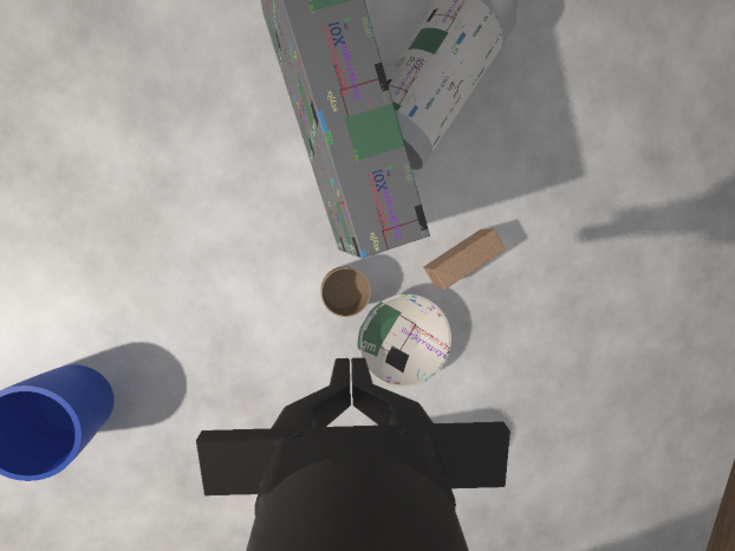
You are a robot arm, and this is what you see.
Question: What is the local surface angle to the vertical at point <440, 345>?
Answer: 45 deg

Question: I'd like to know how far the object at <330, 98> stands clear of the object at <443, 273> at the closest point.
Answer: 5.4 centimetres

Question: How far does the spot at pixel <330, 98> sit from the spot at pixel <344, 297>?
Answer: 20.3 centimetres

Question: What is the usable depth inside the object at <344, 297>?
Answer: 2.9 centimetres

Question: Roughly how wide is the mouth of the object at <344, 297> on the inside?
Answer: 4.3 centimetres

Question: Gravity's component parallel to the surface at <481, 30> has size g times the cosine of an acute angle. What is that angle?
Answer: 75 deg

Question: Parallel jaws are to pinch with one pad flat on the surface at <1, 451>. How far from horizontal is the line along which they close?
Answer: 3 deg

